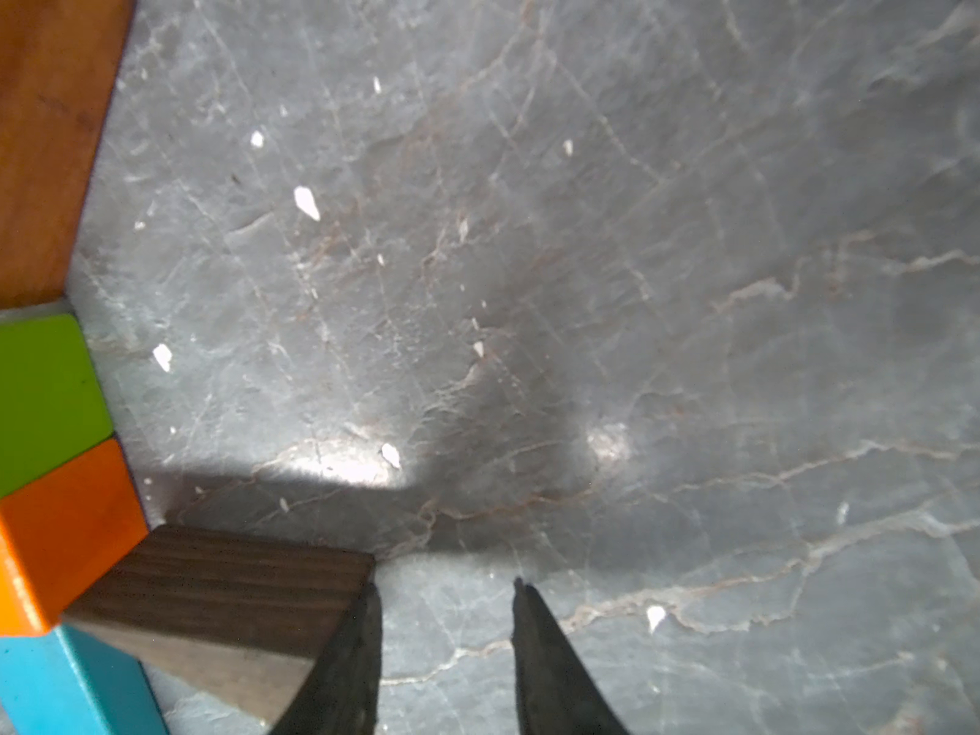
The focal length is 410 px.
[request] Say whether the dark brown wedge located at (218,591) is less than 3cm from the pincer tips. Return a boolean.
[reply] false
